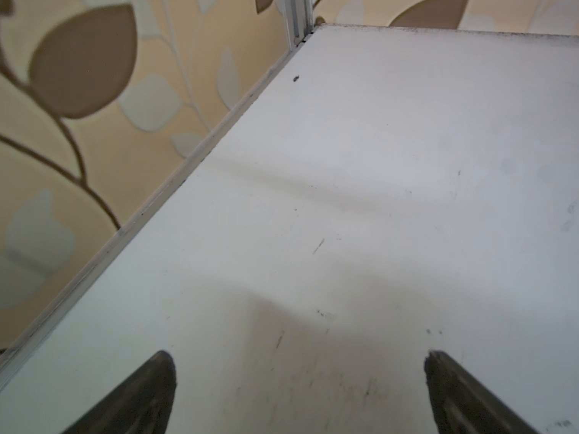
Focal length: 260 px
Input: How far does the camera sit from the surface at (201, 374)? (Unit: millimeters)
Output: 150 mm
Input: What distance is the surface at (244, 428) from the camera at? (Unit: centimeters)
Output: 13.2 cm
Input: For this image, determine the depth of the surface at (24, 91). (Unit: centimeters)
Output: 19.7 cm
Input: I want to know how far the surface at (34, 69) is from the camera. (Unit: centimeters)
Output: 19.9 cm
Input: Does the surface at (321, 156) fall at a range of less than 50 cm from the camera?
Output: yep
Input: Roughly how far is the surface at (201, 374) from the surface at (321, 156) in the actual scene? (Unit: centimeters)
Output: 18.0 cm
